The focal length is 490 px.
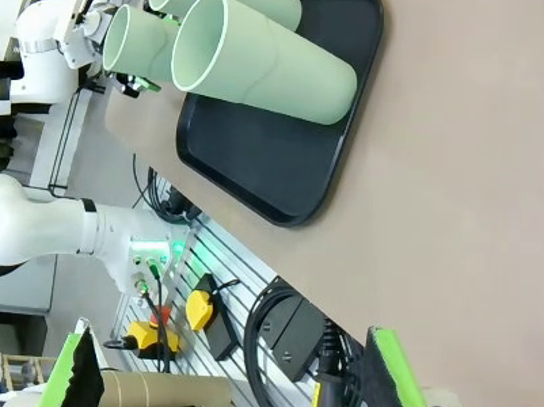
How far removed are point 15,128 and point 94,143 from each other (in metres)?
0.559

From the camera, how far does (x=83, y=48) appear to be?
658 mm

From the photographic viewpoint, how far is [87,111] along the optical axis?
321.5 cm

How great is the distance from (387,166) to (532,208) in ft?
0.454

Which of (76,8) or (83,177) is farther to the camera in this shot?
(83,177)

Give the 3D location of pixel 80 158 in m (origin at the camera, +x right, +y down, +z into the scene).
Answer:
(-1.373, -0.332, 3.373)

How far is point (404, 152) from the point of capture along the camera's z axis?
0.406m

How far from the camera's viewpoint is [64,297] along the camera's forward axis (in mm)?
3471

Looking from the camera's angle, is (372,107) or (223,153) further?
(223,153)

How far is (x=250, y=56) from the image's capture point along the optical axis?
0.358 m

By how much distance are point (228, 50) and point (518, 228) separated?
242 mm

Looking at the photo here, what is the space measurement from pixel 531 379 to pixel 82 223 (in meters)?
0.730

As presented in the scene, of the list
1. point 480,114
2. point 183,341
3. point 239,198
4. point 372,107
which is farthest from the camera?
point 183,341

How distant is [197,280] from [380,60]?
0.499 metres

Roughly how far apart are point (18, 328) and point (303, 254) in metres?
4.002

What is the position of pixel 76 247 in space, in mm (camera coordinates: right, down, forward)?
(-340, 78, 815)

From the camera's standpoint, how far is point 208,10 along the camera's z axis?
0.382 metres

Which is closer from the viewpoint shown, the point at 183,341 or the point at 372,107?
the point at 372,107

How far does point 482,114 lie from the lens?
351 mm

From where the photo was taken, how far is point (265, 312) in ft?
2.126

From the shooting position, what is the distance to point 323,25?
48.5 centimetres

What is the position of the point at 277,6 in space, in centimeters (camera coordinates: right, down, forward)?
(1.0, -20.5, 48.8)

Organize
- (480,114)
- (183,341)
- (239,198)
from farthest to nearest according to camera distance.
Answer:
(183,341) > (239,198) > (480,114)
